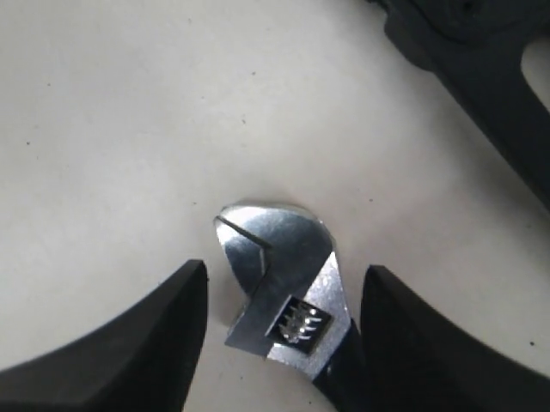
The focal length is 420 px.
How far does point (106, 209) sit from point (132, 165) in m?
0.018

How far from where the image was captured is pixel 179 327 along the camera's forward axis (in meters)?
0.092

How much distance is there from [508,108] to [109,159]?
127 mm

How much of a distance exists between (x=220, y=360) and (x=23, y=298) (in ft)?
0.245

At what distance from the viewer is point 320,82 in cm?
14.4

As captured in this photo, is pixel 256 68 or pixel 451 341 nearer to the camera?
pixel 451 341

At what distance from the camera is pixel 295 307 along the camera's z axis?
5.54 inches

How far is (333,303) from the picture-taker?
140mm

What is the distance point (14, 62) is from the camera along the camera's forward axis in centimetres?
14.8

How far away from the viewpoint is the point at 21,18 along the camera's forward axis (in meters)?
0.147

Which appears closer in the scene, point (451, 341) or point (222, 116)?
point (451, 341)

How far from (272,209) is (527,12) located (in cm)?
9.2

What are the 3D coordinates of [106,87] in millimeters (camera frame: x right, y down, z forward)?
(-58, -36, 148)

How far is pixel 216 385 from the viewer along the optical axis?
0.154 m

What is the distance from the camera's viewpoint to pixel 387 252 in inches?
5.81

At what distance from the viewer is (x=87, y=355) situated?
6.8 cm

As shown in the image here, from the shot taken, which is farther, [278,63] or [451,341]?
[278,63]

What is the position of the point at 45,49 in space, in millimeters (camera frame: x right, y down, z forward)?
(-79, -49, 147)

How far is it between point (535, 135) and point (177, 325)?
10.6cm

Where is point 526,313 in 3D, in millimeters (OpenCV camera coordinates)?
(86, 42, 147)

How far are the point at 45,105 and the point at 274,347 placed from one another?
11.5 cm
